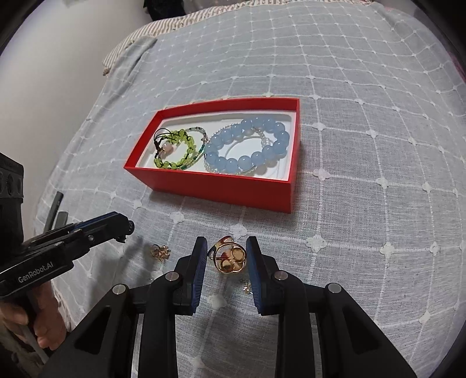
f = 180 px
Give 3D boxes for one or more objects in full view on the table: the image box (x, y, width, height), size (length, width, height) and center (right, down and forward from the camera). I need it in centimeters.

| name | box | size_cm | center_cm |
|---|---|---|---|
| red box | [124, 98, 176, 115] | [18.8, 10.2, 5.4] | [-2.5, -4.2, 19.0] |

